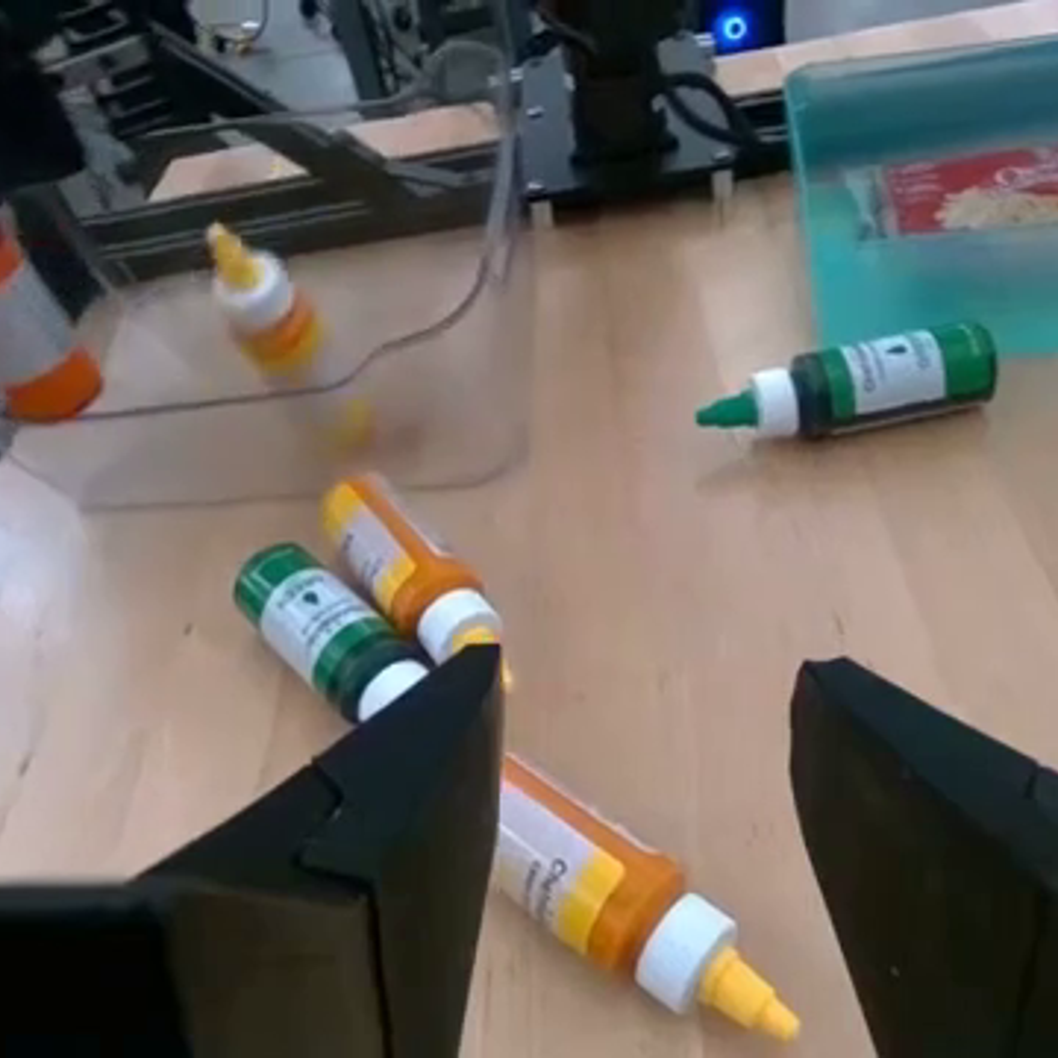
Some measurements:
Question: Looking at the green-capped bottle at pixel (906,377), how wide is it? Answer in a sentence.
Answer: A gripper closing on the green-capped bottle at pixel (906,377) needs an opening of about 3.3 centimeters.

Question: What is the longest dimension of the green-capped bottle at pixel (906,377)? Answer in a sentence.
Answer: Along its longest axis, the green-capped bottle at pixel (906,377) measures 12.0 centimeters.

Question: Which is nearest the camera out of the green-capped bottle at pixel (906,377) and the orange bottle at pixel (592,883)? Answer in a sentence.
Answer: Between the orange bottle at pixel (592,883) and the green-capped bottle at pixel (906,377), the nearer to the camera turns out to be the orange bottle.

